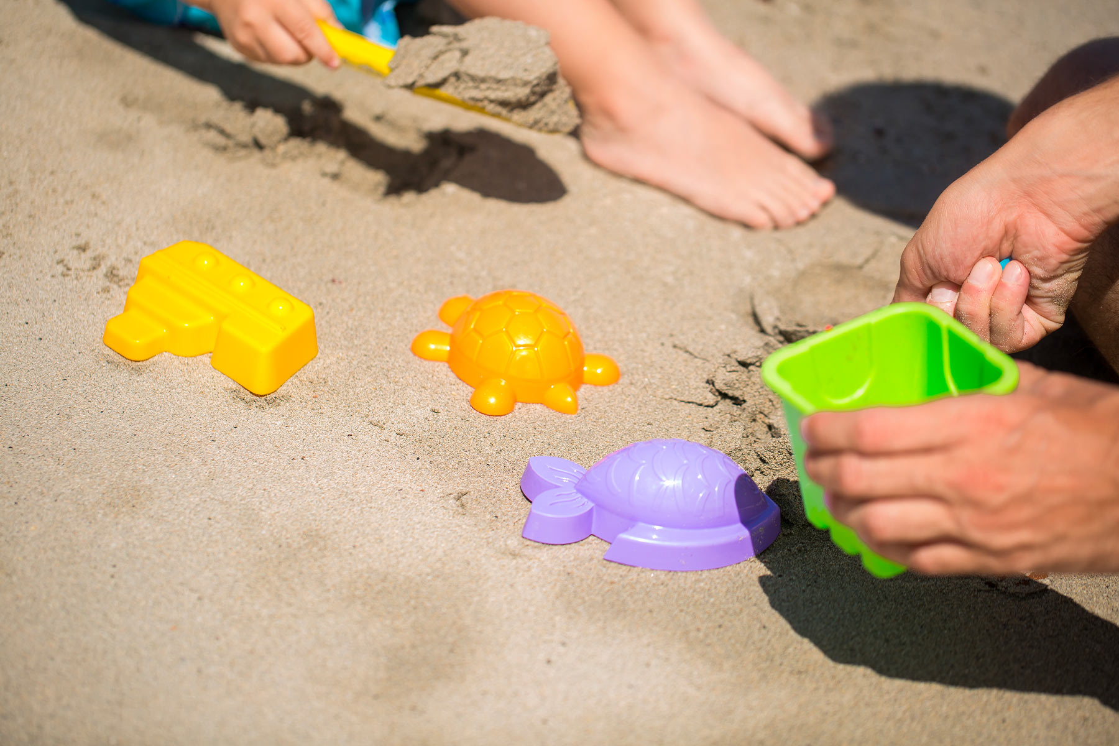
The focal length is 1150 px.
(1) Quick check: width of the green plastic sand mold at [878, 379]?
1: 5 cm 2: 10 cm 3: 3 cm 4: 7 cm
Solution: 2: 10 cm
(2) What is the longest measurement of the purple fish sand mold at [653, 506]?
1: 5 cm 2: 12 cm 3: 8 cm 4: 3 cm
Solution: 2: 12 cm
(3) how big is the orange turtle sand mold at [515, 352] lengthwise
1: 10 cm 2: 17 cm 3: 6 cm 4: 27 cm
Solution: 1: 10 cm
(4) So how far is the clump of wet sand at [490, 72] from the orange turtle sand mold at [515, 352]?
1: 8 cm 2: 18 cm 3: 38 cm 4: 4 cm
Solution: 2: 18 cm
